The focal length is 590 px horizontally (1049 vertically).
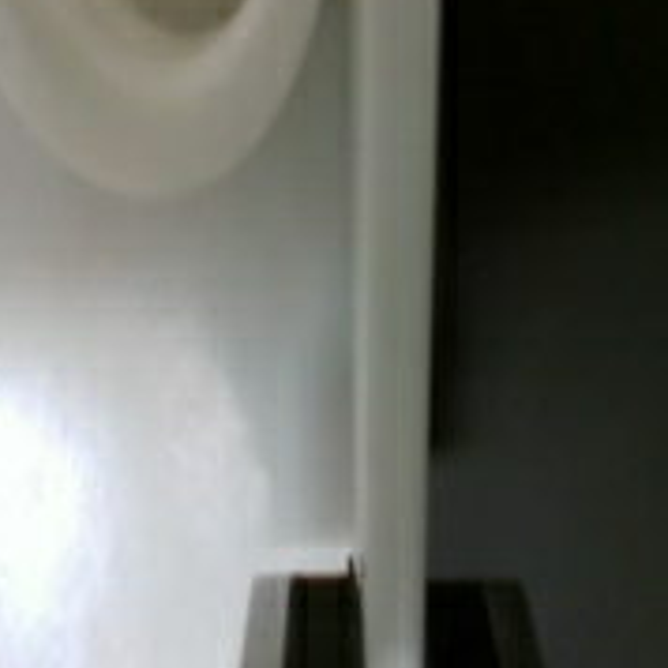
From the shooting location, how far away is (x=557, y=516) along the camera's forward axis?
0.111 m

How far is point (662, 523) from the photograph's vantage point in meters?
0.112

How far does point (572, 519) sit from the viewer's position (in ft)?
0.366

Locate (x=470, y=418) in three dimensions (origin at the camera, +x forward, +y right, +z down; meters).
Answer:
(0.106, 0.025, 0.009)

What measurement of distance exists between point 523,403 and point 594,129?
0.029m

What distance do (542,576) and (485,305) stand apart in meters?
0.035

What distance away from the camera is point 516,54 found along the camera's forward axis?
3.62 inches

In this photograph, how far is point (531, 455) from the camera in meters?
0.108

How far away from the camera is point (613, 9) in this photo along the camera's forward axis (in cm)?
9.1

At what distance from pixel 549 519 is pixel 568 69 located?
4.7 cm

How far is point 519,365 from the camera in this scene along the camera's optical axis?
104 millimetres

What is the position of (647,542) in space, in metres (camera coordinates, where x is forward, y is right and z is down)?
(0.113, 0.060, 0.022)

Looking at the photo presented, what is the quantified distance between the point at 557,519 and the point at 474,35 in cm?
5.4

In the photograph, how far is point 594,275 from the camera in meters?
0.101

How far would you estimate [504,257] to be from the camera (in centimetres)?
10.0

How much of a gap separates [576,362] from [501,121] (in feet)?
0.095

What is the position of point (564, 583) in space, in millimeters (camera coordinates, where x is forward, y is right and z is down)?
(115, 45, 27)
